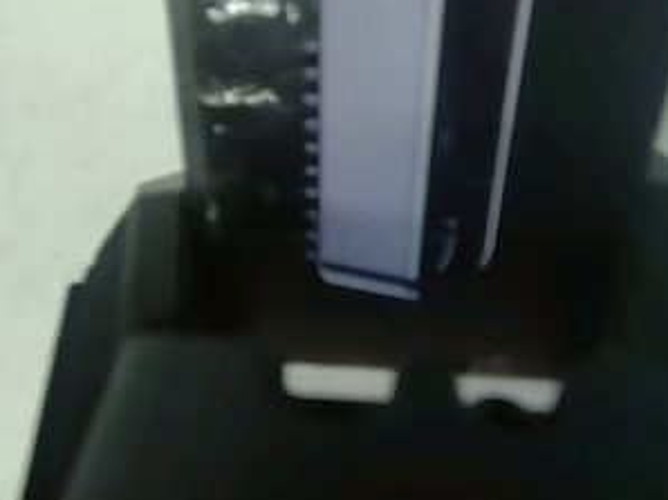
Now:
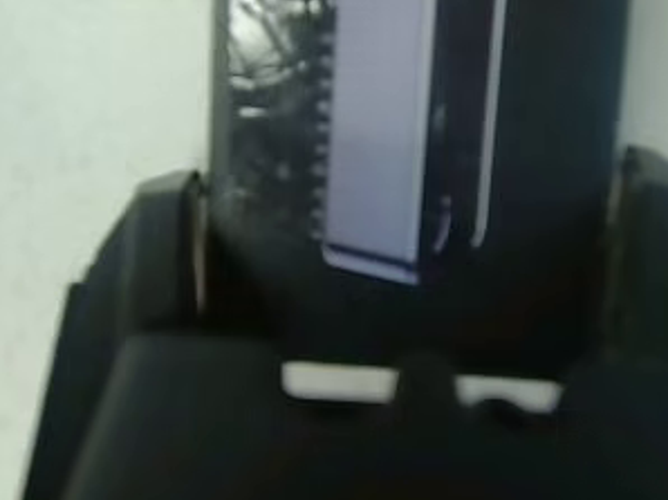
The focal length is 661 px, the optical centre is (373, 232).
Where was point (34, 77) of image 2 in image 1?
out of view
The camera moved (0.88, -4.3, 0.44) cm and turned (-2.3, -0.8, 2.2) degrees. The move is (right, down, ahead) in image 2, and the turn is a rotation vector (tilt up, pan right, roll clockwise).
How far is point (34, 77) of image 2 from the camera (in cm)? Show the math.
Same point in image 1: out of view, so can't triangulate
Estimated depth ≈ 10.4 cm
